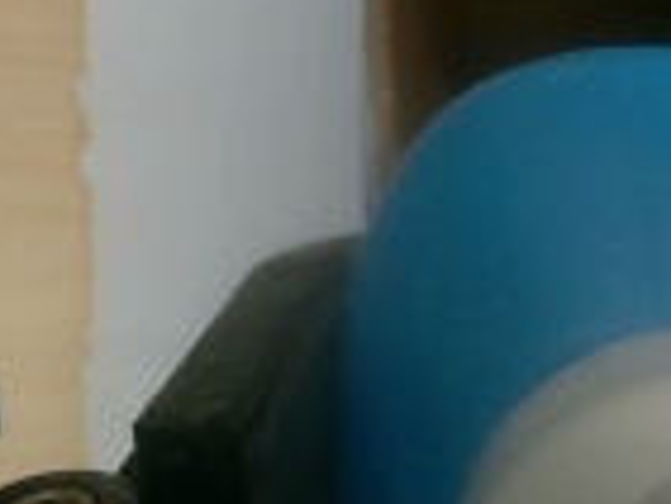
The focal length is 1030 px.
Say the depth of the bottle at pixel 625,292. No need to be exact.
7 cm.
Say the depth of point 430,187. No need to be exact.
9 cm.
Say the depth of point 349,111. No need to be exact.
38 cm.
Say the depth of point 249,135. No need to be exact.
39 cm.
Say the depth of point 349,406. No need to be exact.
9 cm.
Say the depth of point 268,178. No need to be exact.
39 cm.
